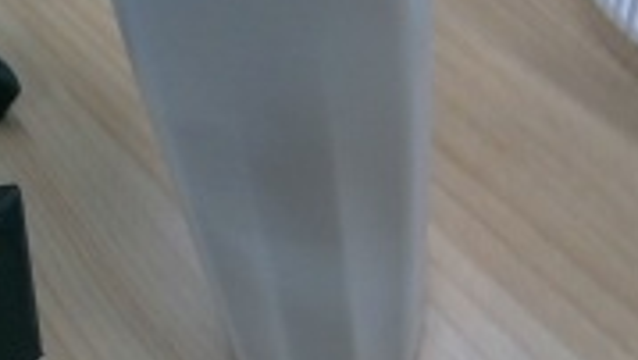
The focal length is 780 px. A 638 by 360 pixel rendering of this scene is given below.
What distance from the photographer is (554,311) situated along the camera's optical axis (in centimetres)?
20.8

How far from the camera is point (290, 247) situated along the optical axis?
145mm

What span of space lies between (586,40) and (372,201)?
161mm

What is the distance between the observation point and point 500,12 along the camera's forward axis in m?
0.28

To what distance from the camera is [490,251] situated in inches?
8.70

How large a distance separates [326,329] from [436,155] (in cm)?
9.6

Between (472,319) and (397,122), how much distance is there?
0.10m

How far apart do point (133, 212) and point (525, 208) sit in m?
0.12

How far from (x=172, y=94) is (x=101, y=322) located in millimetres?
116

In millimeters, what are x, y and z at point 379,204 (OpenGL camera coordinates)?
(11, -5, -143)

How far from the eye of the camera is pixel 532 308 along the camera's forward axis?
0.685ft

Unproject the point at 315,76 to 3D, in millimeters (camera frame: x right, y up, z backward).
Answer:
(0, 16, -116)

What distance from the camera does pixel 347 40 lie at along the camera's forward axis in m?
0.11

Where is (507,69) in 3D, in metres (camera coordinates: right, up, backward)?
(0.065, 0.038, -0.263)

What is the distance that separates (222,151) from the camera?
12.9 cm

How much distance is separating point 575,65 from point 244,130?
173 millimetres

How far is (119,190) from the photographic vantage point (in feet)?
0.81

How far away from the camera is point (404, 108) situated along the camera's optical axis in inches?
5.11
